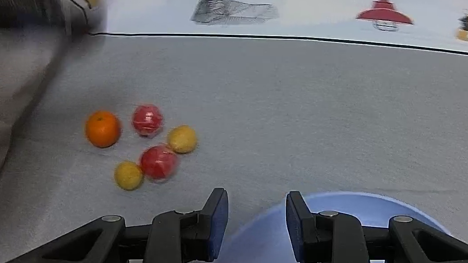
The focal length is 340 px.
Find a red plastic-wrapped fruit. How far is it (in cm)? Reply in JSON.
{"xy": [159, 162], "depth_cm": 28.2}
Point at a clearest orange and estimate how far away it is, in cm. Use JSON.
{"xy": [102, 129], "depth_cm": 30.5}
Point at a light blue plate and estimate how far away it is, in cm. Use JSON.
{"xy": [259, 254], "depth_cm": 22.5}
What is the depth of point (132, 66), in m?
0.402
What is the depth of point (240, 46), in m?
0.409
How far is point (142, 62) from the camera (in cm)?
40.7
